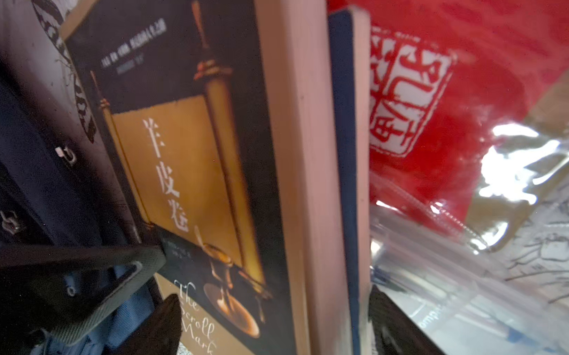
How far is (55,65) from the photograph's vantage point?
0.501 feet

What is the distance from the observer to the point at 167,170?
0.330ft

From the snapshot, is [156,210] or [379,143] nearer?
[379,143]

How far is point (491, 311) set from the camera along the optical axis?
4.20 inches

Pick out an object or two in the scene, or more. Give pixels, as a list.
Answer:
- thinner blue-covered book (344, 151)
- clear plastic pouch (461, 304)

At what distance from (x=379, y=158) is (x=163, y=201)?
3.94 inches

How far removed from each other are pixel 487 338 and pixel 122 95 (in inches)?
7.78

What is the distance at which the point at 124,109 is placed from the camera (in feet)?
0.35

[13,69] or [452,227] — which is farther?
[13,69]

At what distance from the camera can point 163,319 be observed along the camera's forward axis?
0.261 ft

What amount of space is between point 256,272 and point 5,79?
259 mm

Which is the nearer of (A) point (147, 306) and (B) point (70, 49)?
(B) point (70, 49)

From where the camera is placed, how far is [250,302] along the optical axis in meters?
0.10

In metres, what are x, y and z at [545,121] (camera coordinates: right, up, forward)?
(0.079, 0.016, 0.075)

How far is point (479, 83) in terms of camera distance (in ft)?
0.25

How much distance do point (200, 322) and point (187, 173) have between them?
0.09m

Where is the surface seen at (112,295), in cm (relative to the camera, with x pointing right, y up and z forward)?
(-10.2, -6.5, 13.5)

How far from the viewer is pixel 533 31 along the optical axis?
0.07m
